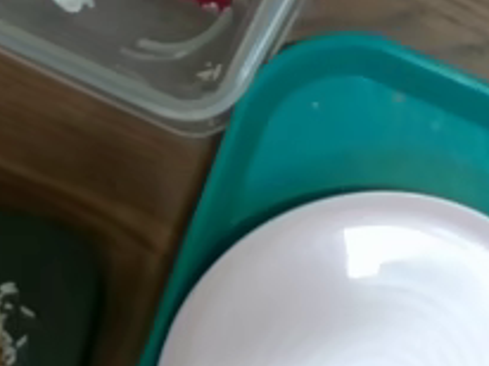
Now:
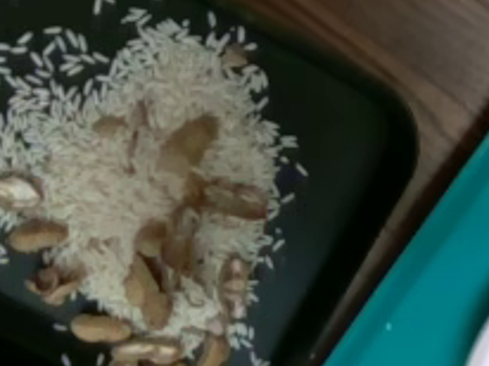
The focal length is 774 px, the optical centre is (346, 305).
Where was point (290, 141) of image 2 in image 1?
[10, 287]
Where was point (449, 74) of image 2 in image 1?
[143, 194]
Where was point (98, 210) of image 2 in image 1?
out of view
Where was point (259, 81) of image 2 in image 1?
out of view
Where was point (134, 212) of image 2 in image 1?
out of view
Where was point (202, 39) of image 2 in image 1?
out of view
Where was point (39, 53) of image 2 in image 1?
out of view
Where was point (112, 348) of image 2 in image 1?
out of view
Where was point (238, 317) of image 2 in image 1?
out of view
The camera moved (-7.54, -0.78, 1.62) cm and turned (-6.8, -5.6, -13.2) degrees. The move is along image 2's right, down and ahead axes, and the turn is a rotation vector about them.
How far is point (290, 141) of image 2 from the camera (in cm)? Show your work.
Same point in image 1: (10, 287)
Lens distortion: small
Without the rotation = (10, 287) rotated by (6.8, 5.6, 13.2) degrees = (115, 131)
Disparity in x = 115 - 290 = -175 px
Pixels from centre = 115 - 346 = -231 px
Depth = (focal length · move right - pixels from centre · move ahead) / disparity = (774 · (-7.54) - (-231) · 1.62) / (-175) = (-5835.96 - (-374.22)) / (-175) = -5461.74 / (-175) = 31.2 cm
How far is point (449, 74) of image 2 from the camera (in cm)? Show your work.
Same point in image 1: (143, 194)
Lens distortion: small
Without the rotation = (143, 194) rotated by (6.8, 5.6, 13.2) degrees = (258, 66)
Disparity in x = 258 - 449 = -191 px
Pixels from centre = 258 - 346 = -88 px
Depth = (focal length · move right - pixels from centre · move ahead) / disparity = (774 · (-7.54) - (-88) · 1.62) / (-191) = (-5835.96 - (-142.56)) / (-191) = -5693.4 / (-191) = 29.8 cm
